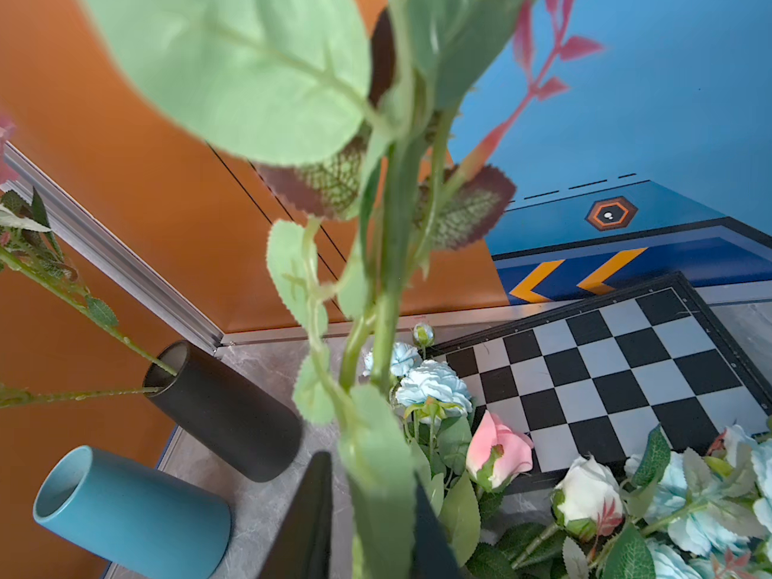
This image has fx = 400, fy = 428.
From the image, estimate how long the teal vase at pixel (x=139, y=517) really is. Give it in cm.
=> 22.0 centimeters
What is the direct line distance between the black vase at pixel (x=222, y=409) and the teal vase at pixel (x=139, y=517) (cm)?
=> 12.7 centimeters
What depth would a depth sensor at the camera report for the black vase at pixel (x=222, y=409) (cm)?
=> 46.9 centimeters
